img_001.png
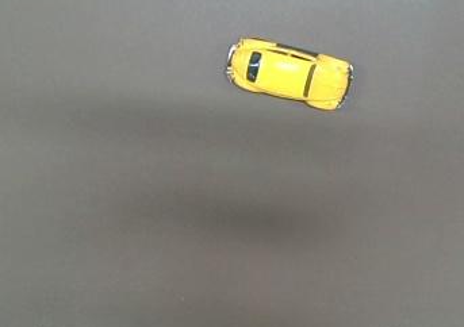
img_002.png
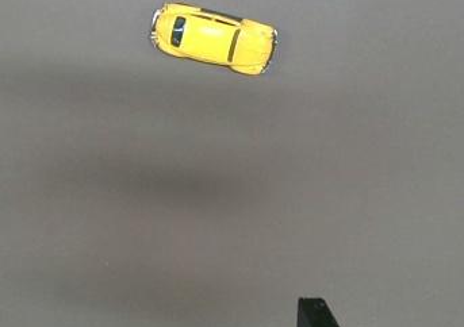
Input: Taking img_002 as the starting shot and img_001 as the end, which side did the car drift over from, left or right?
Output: left
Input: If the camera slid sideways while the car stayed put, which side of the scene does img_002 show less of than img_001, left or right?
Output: left
